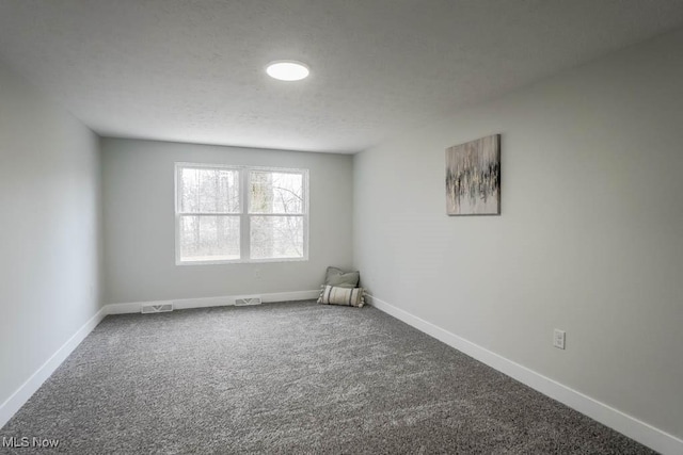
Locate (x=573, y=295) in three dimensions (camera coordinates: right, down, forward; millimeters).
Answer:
(1527, 449, 2455)

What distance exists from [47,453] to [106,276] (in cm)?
314

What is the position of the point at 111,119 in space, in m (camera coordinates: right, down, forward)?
(-2.32, -1.09, 3.77)

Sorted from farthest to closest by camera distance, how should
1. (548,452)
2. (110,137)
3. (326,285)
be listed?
(326,285), (110,137), (548,452)

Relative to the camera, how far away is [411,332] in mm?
3959

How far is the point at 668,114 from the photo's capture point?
196 centimetres

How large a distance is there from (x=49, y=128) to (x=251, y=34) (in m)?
2.12

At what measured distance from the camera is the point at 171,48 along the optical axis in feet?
7.16

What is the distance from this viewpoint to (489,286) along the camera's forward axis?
124 inches

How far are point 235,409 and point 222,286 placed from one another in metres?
2.95

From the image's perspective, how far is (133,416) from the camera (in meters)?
2.31

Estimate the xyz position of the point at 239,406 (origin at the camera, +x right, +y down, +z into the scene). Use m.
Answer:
(-0.67, 1.17, 2.44)

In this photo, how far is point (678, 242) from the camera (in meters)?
1.93

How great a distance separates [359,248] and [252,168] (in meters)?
1.94

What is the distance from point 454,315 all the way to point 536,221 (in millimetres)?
1275

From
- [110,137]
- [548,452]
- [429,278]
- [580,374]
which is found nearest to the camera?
[548,452]

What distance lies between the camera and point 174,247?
493 centimetres

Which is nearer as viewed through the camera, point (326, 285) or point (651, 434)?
point (651, 434)

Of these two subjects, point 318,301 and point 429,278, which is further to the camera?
point 318,301

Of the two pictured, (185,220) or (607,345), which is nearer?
(607,345)

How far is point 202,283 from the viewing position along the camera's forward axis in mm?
5062

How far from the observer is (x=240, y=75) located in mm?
2582

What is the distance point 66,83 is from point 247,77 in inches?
54.0
